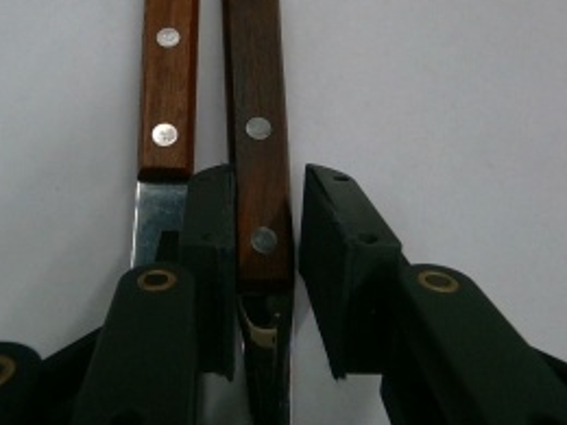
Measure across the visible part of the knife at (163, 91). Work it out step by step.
Physical size ≈ 1.3 cm
Edge pixels: (142, 90), (194, 93)
Size in pixels = sqrt((194 - 142)^2 + (93 - 90)^2) = 52 px
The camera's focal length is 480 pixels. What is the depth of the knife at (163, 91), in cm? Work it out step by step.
Distance from the camera = focal length * physical size / size in pixels = 480 * 1.3 / 52 = 12.0 cm
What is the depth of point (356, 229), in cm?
7.4
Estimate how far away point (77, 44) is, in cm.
13.3
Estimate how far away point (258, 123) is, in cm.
9.7
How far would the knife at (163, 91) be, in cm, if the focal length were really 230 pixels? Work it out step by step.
Distance from the camera = focal length * physical size / size in pixels = 230 * 1.3 / 52 = 5.8 cm
